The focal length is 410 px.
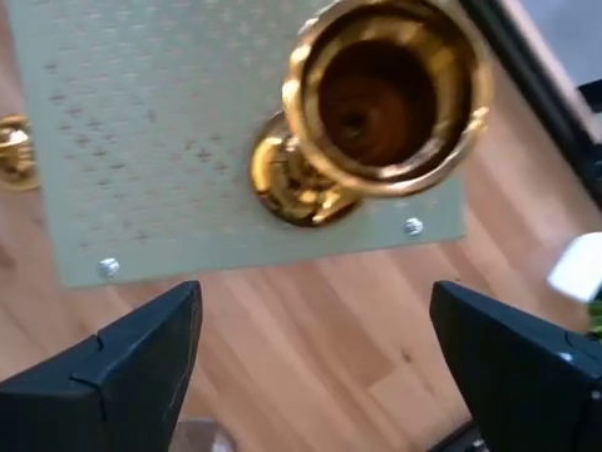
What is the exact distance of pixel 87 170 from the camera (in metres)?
0.22

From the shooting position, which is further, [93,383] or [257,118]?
[257,118]

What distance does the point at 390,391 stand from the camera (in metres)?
0.40

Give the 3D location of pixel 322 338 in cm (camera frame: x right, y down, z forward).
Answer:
(2.1, 10.7, 38.7)

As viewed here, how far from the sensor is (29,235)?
1.193 ft

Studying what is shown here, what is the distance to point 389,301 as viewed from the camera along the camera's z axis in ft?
1.27

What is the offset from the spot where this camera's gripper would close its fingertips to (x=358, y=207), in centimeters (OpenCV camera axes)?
(2.5, -2.9, 11.5)

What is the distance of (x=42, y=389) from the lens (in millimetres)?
54

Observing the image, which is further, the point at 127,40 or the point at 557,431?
the point at 127,40

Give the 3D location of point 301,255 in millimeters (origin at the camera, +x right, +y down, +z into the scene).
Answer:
(0, 16, 226)

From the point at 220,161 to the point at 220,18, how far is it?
7.5cm

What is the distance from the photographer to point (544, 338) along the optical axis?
0.242ft

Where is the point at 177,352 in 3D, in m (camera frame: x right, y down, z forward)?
(-0.026, 0.027, 0.085)

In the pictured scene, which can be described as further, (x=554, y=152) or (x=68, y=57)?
(x=554, y=152)

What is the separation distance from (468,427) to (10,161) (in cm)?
49.1

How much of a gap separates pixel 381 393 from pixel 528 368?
1.157 feet

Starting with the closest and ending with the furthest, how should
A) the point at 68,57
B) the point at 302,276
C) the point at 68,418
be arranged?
the point at 68,418 < the point at 68,57 < the point at 302,276

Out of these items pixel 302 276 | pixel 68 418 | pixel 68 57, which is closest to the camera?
pixel 68 418

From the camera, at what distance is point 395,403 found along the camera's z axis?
1.302 feet

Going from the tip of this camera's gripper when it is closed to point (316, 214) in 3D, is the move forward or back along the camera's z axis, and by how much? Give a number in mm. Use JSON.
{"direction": "forward", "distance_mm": 109}

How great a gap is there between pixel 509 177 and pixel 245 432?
349 millimetres

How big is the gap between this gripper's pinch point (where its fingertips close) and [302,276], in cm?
27.3

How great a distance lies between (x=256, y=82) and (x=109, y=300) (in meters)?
0.26

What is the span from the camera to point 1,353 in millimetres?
371

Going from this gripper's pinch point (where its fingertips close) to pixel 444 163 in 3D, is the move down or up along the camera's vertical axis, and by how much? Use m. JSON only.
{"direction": "up", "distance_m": 0.039}

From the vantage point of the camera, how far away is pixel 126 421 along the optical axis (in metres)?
0.06

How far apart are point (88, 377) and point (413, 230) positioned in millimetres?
195
